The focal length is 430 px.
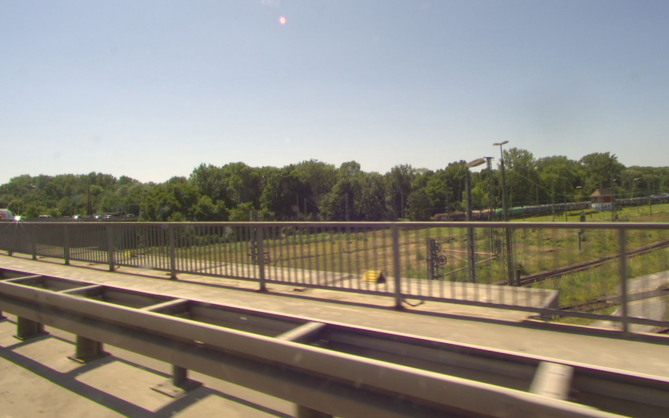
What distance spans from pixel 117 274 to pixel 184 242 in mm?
2497

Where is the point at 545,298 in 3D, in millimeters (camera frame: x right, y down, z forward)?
(19369, 7864, 38259)

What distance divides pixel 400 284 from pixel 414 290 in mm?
1508

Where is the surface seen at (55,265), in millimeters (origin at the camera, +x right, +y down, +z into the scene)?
(-6960, 1349, 11264)

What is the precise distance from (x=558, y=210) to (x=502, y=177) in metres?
27.8

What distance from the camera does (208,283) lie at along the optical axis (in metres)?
7.67

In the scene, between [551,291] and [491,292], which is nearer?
[551,291]

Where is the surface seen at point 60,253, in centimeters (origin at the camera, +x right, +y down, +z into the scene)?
(-689, 106, 1131)

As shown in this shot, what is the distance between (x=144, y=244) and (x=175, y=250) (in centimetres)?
102

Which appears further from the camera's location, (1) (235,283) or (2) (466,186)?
(2) (466,186)

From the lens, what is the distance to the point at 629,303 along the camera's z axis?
1387 inches

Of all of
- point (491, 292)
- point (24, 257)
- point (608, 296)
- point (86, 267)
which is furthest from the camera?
point (491, 292)

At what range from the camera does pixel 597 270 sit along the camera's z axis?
4485cm

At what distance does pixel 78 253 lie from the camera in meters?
10.6

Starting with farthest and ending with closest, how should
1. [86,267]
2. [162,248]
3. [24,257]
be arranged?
[24,257] → [86,267] → [162,248]

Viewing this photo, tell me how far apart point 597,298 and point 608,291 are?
120 inches

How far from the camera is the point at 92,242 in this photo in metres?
10.0

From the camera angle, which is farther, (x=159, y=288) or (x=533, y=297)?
(x=533, y=297)

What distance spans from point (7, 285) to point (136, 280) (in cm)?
362

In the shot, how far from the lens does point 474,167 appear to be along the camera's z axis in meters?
14.6

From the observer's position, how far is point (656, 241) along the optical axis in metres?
73.7

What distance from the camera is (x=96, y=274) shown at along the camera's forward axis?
9295mm

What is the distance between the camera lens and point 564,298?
37.4 meters
